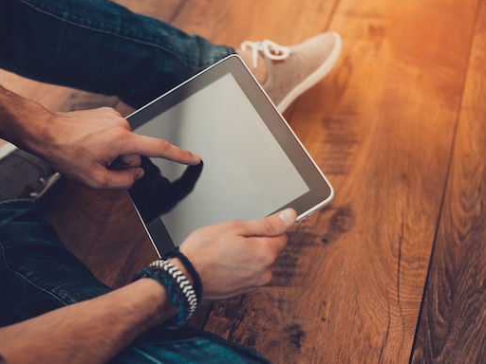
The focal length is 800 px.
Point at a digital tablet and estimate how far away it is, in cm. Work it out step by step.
Pixel: (226, 154)
Edge pixels: (142, 167), (302, 146)
Size in the image = sqrt((302 - 142)^2 + (167 - 146)^2) = 161 px
Actual size ≈ 22.6 cm
Depth = focal length * actual size / size in the image = 800 * 22.6 / 161 = 112.3 cm
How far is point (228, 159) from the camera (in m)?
1.127
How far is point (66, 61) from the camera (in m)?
1.206
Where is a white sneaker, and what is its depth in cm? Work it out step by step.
Pixel: (295, 65)
Edge pixels: (262, 85), (341, 47)
Size in the image = sqrt((341 - 262)^2 + (85 - 47)^2) = 88 px
Actual size ≈ 14.8 cm
Depth = focal length * actual size / size in the image = 800 * 14.8 / 88 = 134.5 cm
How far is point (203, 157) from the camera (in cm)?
113.2
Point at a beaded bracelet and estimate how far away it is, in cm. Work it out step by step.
Pixel: (173, 289)
Edge pixels: (154, 261), (190, 318)
Size in the image = sqrt((190 - 154)^2 + (318 - 261)^2) = 67 px
Actual size ≈ 8.0 cm
Depth = focal length * actual size / size in the image = 800 * 8.0 / 67 = 95.5 cm
